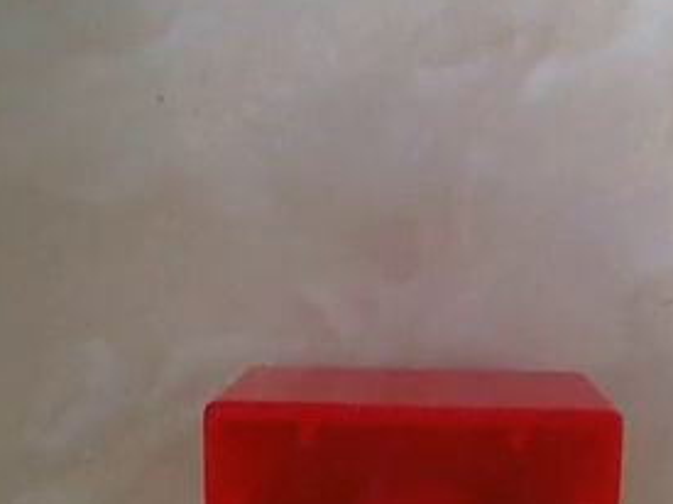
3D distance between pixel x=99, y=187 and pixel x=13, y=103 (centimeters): 1.2
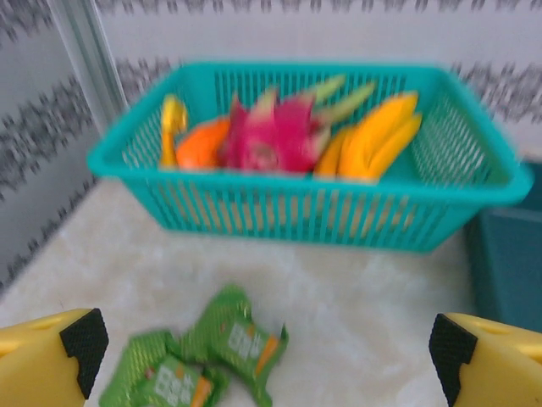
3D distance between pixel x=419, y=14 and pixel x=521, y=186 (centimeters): 25.7
